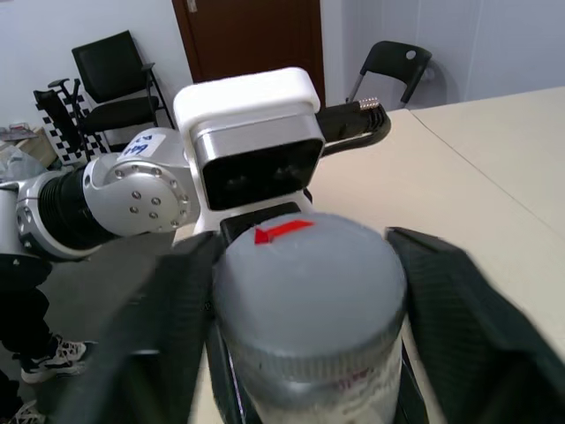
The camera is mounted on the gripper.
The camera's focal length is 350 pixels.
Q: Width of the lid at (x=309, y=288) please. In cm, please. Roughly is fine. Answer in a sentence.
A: The lid at (x=309, y=288) measures 4 cm across.
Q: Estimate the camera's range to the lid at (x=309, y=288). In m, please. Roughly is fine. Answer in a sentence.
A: Seen from the camera, the lid at (x=309, y=288) lies at a depth of 0.08 m.
